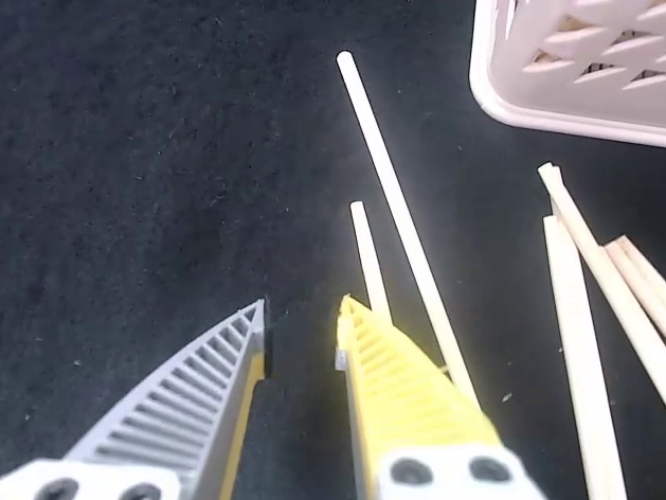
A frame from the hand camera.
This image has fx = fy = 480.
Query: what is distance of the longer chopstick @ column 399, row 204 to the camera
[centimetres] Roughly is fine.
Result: ~17cm
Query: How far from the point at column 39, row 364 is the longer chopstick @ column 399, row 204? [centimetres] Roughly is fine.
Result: ~13cm
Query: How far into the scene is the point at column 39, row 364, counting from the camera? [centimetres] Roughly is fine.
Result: ~16cm
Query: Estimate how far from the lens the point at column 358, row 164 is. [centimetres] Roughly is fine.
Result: ~17cm
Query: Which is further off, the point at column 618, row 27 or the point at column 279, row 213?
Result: the point at column 279, row 213
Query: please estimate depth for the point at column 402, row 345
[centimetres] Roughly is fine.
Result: ~11cm
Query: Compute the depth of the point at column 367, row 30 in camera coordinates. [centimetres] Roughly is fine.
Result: ~18cm
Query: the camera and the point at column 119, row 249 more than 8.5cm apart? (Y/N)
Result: Y
